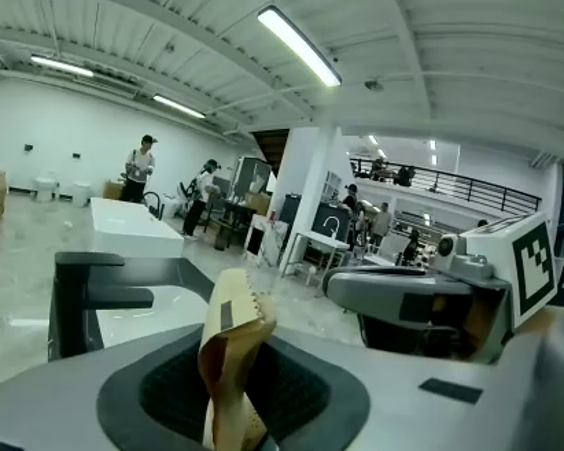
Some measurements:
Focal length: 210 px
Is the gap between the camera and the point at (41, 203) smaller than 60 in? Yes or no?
No.
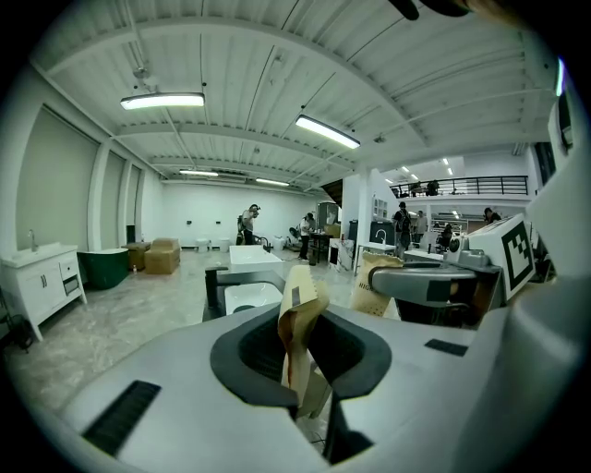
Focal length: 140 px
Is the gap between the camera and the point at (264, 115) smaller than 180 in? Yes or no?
Yes.
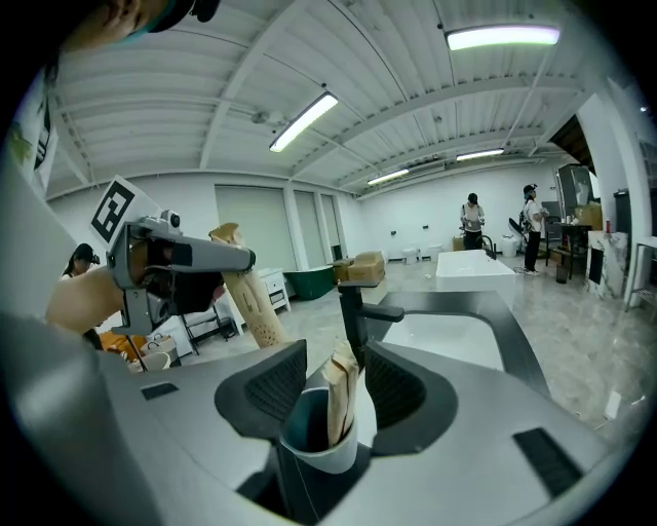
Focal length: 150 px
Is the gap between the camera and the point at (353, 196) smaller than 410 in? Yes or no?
Yes.
